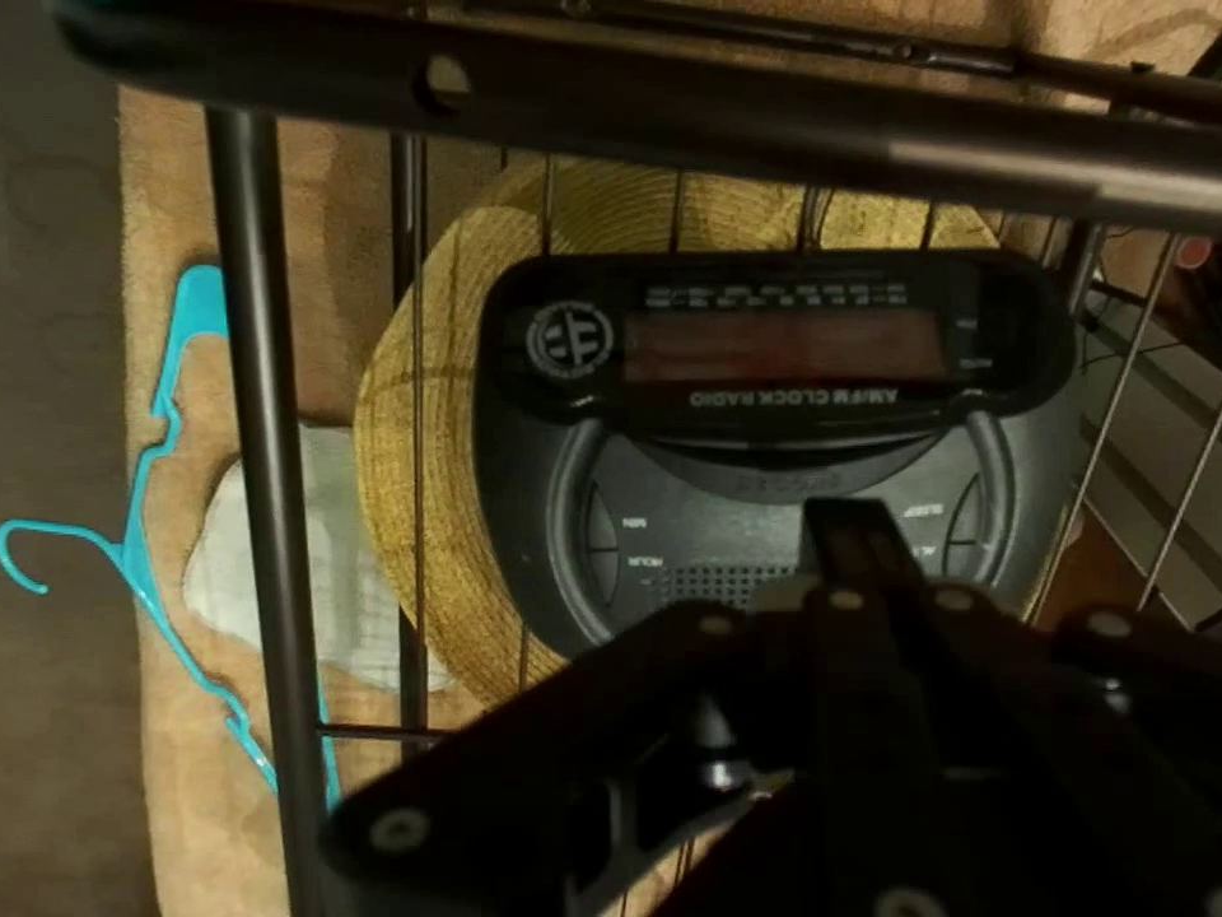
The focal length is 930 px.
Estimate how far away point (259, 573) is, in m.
0.26
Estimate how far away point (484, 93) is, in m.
0.12
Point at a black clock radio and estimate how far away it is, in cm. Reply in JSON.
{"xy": [712, 386], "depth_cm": 19.8}
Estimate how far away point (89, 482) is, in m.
1.48
